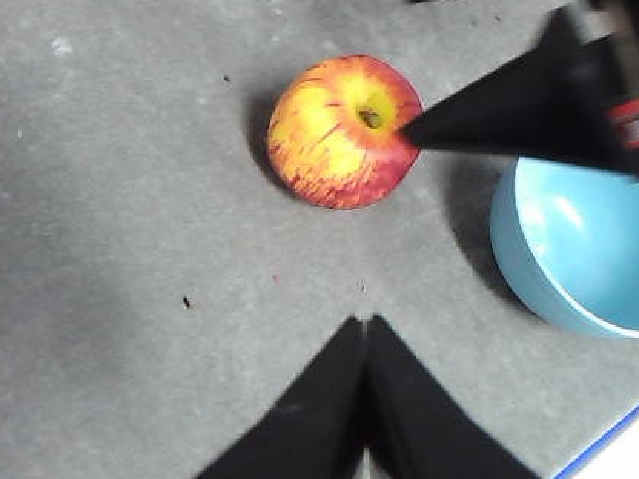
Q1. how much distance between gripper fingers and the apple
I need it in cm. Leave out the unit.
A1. 19.3

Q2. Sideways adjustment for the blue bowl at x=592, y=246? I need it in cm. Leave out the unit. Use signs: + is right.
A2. 13.5

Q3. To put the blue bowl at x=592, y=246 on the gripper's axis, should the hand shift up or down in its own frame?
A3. down

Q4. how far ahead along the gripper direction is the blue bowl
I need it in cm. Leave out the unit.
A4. 27.4

